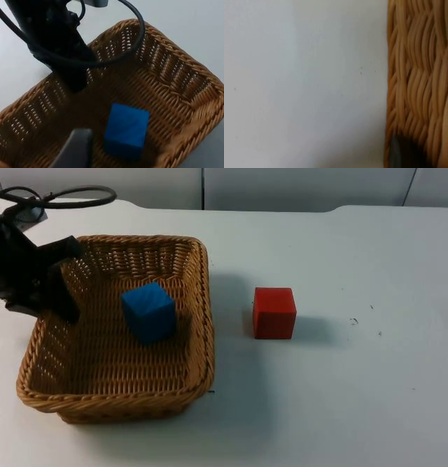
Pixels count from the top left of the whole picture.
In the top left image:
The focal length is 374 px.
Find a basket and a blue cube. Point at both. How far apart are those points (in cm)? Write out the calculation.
Basket: pixel (189, 70), depth: about 52.4 cm
Blue cube: pixel (127, 131), depth: about 46.2 cm
Offset across the image: about 11.6 cm
Depth offset = 52.4 - 46.2 = 6.2 cm
Total distance = sqrt(offset across the image^2 + depth offset^2) = sqrt(11.6^2 + 6.2^2) = 13.2 cm
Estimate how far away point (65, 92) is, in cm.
52.0
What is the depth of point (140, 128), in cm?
46.5
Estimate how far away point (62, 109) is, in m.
0.528
